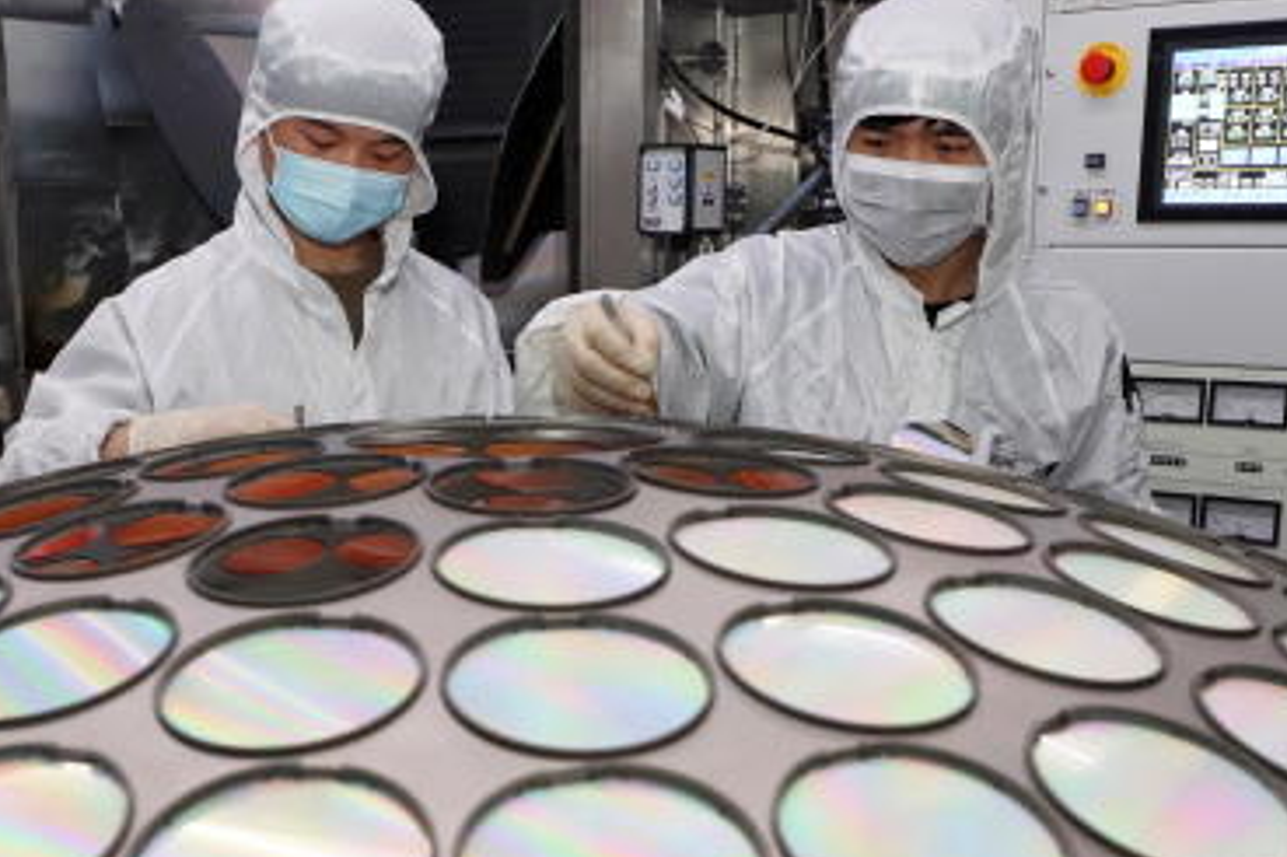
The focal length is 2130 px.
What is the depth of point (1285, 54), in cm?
242.9
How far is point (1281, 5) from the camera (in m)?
2.42
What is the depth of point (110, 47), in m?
2.83
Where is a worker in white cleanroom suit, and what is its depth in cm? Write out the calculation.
Location: (883, 285)
Endpoints: (533, 411), (1022, 229)
Apparent size = sqrt((1022 - 533)**2 + (411 - 229)**2) = 522 px
Actual size ~ 50.5 cm
Distance = focal length * actual size / apparent size = 2130 * 50.5 / 522 = 206.1 cm
